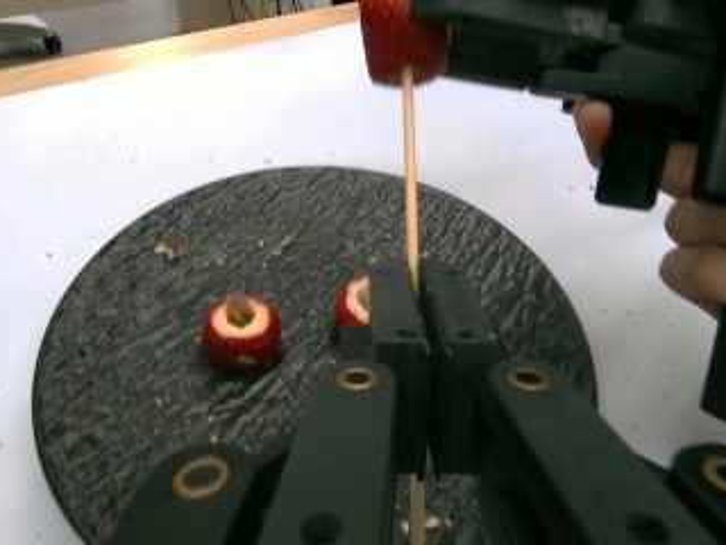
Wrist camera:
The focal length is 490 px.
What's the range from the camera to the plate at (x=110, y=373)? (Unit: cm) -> 17.7 cm
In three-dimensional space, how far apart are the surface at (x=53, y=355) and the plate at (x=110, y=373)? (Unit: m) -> 0.020 m
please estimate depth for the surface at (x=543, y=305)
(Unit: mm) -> 215 mm
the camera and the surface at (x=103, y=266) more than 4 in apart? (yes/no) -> Yes
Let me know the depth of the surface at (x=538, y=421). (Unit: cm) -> 6.1 cm
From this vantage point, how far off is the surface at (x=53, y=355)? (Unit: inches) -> 6.8 in
